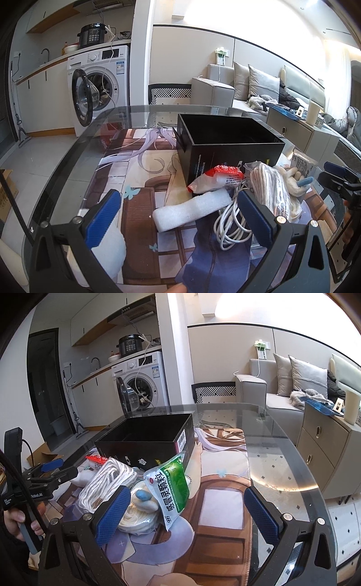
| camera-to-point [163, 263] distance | 10.8 cm |
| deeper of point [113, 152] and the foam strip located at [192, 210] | Point [113, 152] |
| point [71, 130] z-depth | 125.4 cm |
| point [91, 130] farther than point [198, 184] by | 18.2 cm |
